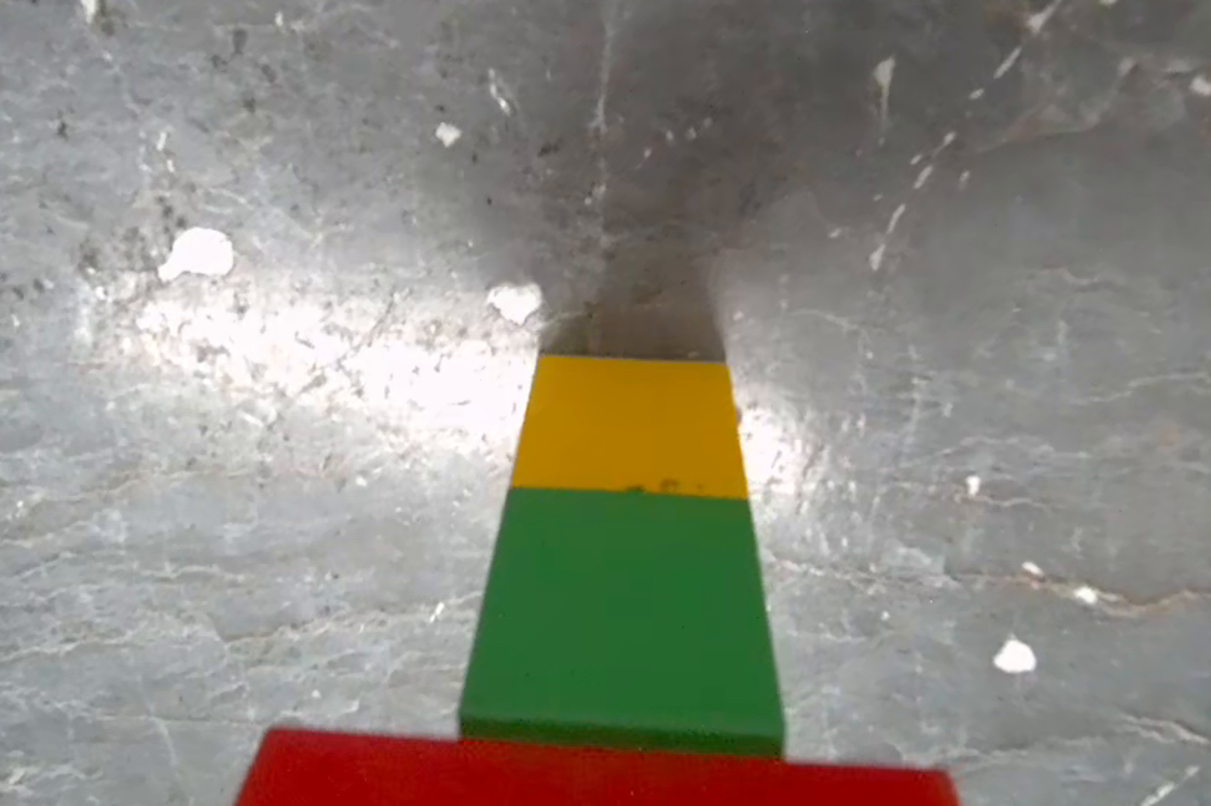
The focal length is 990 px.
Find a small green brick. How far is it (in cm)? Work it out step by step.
Location: (628, 620)
Edge pixels: (481, 610), (767, 627)
Apparent size = sqrt((767 - 481)^2 + (627 - 610)^2) = 287 px
Physical size: about 3.2 cm
Distance from the camera = focal length * physical size / apparent size = 990 * 3.2 / 287 = 11.0 cm
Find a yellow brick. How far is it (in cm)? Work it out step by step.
Location: (628, 422)
Edge pixels: (526, 421), (735, 431)
Apparent size = sqrt((735 - 526)^2 + (431 - 421)^2) = 209 px
Physical size: about 3.0 cm
Distance from the camera = focal length * physical size / apparent size = 990 * 3.0 / 209 = 14.2 cm
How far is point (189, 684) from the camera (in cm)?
18.7
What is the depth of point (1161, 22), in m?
0.140
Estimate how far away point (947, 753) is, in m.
0.191
